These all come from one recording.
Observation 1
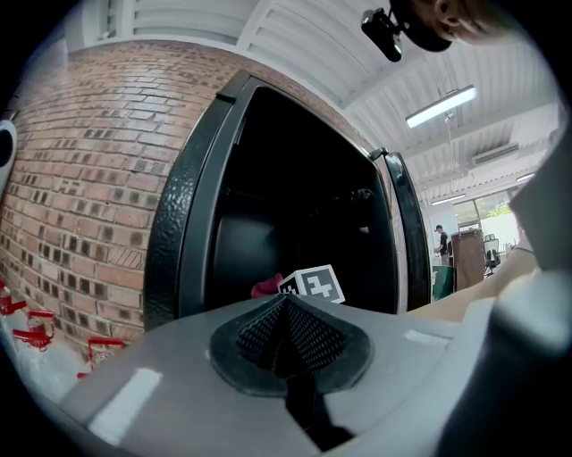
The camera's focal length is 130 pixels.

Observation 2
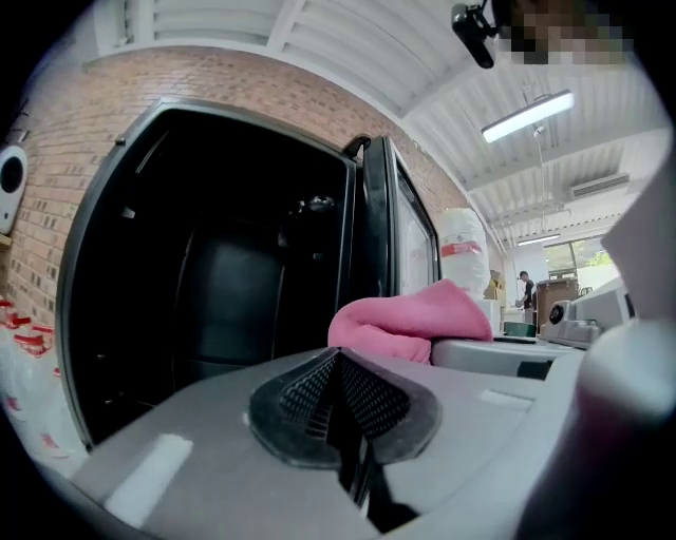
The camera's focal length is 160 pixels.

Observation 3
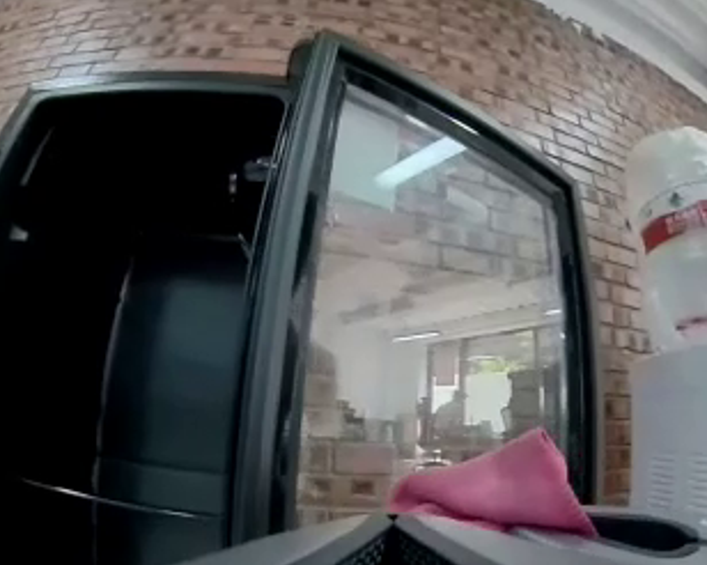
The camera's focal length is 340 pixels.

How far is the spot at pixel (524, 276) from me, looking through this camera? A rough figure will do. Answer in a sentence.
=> The camera is 368 mm from the spot at pixel (524, 276).
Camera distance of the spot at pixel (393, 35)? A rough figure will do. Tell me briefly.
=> Around 988 mm.
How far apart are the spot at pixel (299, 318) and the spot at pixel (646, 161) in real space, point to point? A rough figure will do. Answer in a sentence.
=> They're about 806 mm apart.
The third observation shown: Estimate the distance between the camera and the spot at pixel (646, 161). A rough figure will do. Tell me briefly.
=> Around 591 mm.
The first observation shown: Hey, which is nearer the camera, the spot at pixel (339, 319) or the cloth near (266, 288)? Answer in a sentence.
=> The closer one is the spot at pixel (339, 319).
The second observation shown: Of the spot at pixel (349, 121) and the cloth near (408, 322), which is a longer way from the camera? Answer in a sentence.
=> The spot at pixel (349, 121) is the more distant one.
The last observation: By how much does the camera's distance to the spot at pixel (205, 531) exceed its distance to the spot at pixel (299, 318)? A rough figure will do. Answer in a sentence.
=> The gap is 230 mm.
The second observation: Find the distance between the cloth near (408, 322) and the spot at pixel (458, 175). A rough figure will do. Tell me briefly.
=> roughly 3201 mm
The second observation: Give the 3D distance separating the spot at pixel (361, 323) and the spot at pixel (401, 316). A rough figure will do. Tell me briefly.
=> Approximately 28 mm.
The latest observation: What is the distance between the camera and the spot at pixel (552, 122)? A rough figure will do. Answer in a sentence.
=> I'd estimate 956 mm.
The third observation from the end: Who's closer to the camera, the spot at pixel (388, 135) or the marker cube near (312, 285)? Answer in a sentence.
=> That's the marker cube near (312, 285).
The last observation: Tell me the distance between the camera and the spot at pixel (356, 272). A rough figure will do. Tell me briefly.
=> Around 281 mm.
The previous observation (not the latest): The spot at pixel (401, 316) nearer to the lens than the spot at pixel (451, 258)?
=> yes
